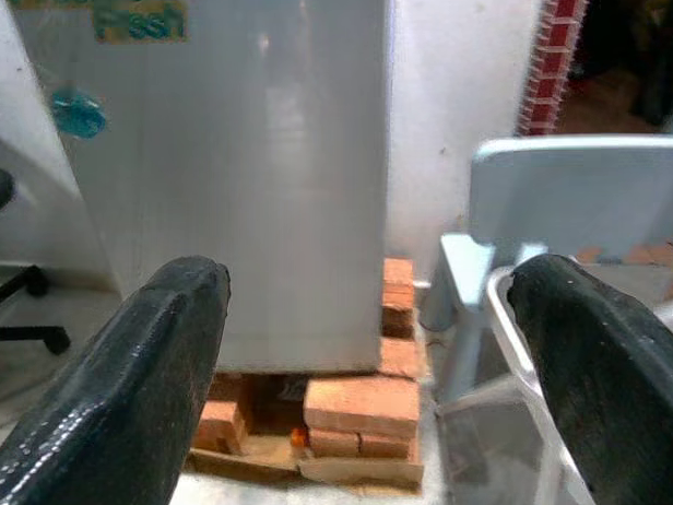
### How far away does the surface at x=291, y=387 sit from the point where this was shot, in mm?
997 mm.

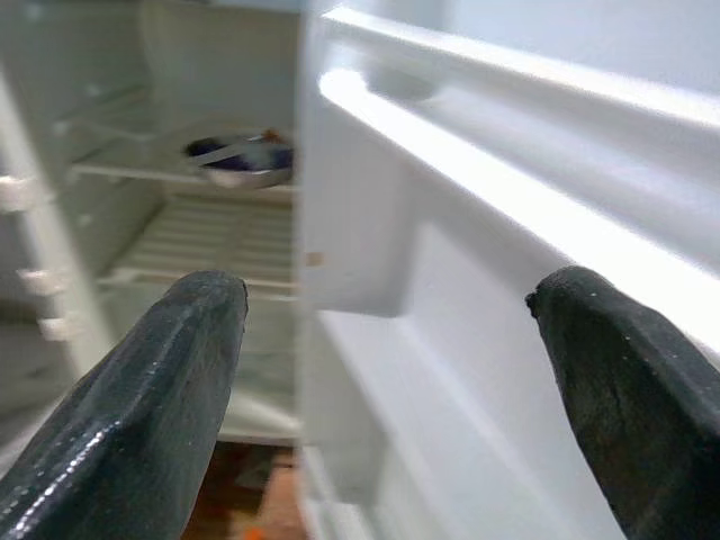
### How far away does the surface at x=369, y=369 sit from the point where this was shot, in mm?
349 mm.

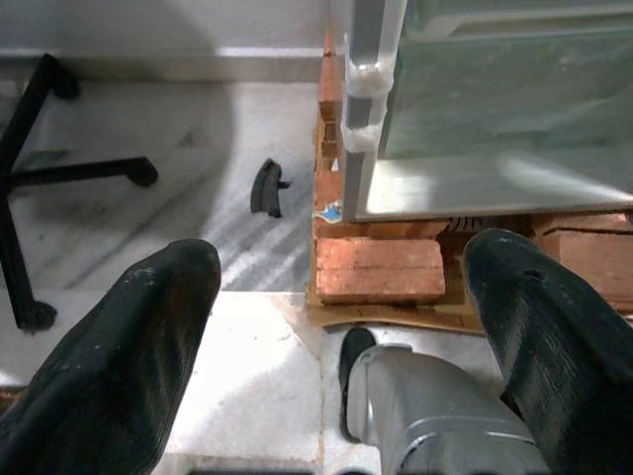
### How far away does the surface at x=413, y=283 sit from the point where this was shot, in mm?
606 mm.

